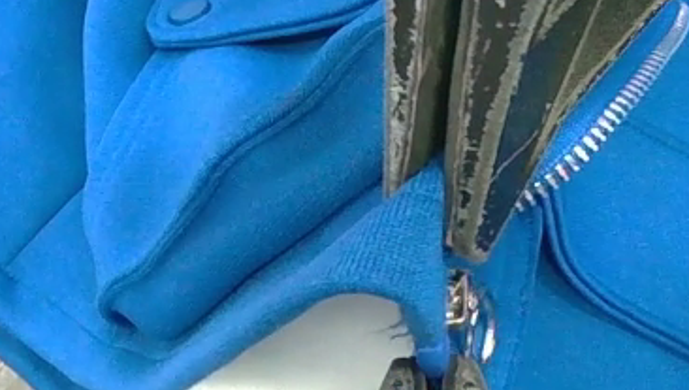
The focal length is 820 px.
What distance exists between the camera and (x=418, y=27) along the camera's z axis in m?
0.111

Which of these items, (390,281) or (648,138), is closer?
(390,281)

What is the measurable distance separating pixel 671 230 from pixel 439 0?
19.6 centimetres

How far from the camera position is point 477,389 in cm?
12.5

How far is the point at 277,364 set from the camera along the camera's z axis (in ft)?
0.977

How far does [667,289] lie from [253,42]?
0.176m

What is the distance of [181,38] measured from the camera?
1.060 feet

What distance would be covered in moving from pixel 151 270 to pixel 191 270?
0.013 meters

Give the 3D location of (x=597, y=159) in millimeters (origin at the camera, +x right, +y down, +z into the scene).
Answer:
(93, -13, 293)

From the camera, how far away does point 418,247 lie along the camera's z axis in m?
0.115

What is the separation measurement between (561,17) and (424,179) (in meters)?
0.031

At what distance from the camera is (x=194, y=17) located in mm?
333

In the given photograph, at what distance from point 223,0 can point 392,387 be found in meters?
0.246

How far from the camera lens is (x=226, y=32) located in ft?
1.052

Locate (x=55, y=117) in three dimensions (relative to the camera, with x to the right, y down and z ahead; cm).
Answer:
(-11.5, -3.0, 35.1)

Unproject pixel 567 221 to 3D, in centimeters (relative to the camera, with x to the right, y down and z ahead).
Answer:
(8.0, 0.9, 28.5)

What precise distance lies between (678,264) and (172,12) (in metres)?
0.216

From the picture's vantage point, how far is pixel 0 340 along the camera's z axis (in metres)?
0.331

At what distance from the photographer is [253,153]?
27.7 cm
